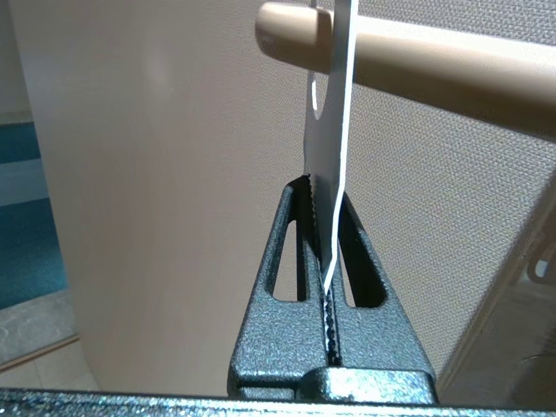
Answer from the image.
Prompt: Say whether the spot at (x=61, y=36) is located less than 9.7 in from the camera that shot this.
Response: No.

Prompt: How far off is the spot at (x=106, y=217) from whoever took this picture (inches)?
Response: 21.5

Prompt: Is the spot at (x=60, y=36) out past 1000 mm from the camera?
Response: No.

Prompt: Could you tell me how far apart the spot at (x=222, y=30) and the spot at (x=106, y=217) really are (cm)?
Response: 39.4

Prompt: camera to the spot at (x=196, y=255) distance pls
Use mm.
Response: 352

